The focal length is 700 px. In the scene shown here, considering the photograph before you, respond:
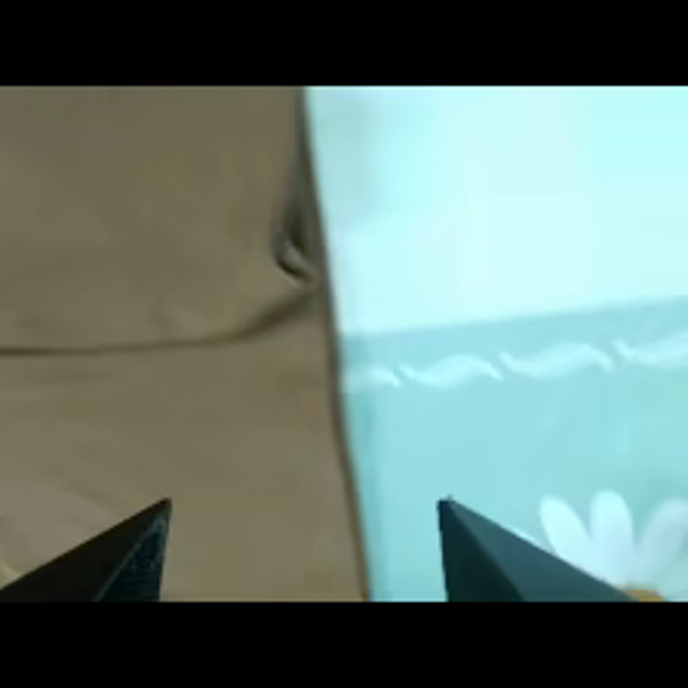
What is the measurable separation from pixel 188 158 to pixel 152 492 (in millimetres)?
161

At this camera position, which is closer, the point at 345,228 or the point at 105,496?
the point at 345,228

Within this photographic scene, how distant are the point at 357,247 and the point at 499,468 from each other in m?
0.10

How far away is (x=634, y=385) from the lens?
24.5 centimetres

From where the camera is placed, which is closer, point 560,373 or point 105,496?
point 560,373

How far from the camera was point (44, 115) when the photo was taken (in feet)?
0.89

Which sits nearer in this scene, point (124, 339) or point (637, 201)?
point (637, 201)

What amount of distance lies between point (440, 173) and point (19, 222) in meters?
0.17

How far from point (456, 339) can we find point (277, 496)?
0.11 m

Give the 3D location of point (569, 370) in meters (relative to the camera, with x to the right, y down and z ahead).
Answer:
(0.096, -0.005, 0.250)

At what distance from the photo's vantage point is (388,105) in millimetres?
230

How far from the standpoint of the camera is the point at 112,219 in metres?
0.28

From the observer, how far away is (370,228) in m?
0.25

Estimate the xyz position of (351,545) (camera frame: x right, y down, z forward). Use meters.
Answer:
(0.024, 0.072, 0.314)

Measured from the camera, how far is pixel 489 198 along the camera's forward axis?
0.23 metres

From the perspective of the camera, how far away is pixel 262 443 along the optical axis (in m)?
0.30

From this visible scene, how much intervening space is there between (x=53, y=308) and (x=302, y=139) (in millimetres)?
138

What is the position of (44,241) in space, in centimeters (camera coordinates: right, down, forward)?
(-10.7, -6.0, 29.6)

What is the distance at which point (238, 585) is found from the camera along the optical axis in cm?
34.7

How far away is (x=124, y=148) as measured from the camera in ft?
0.87

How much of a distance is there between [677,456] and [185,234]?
0.20 m
